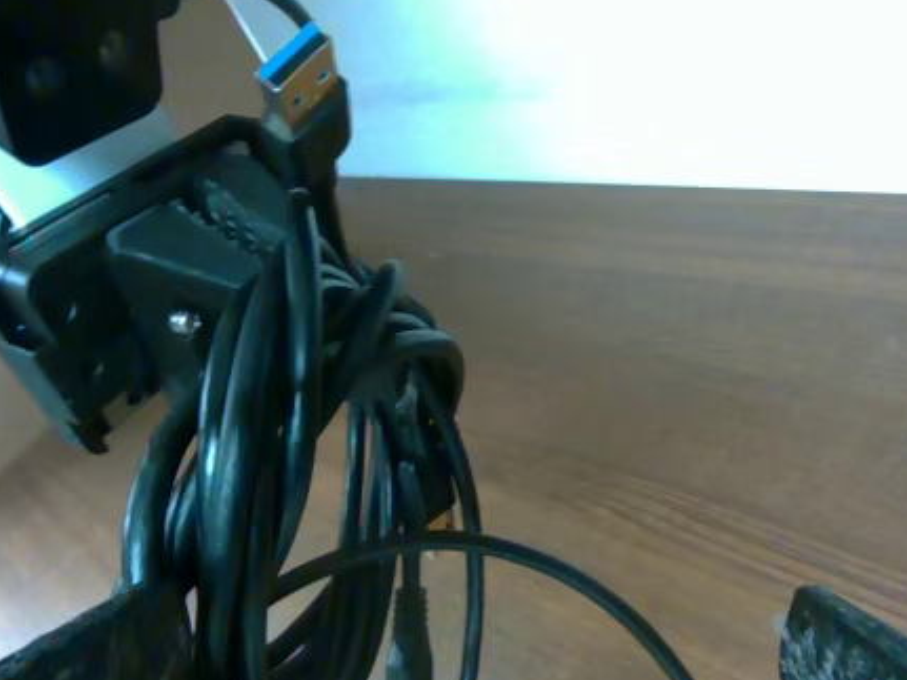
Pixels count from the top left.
Prompt: how should u move the fingers to reach the small plug at (409, 649) (side, height, depth)
Use a full sentence.
Response: In the tool frame, the small plug at (409, 649) is offset from the fingertips by 2 cm to the left, 8 cm down and 7 cm forward.

